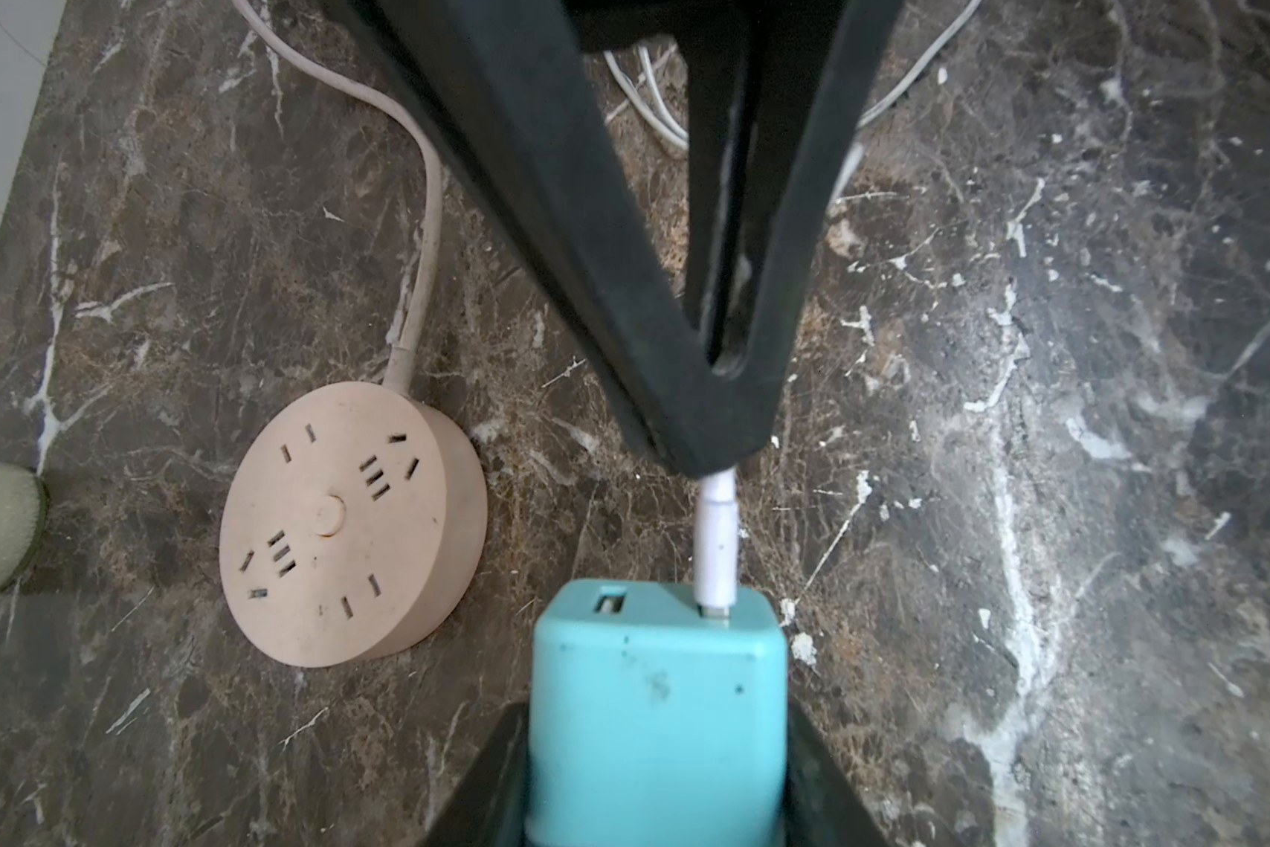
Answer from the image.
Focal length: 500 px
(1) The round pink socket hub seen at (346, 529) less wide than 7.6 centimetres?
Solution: No
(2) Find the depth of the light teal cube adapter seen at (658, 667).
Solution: 7.5 centimetres
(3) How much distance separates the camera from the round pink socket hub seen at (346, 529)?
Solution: 18.6 centimetres
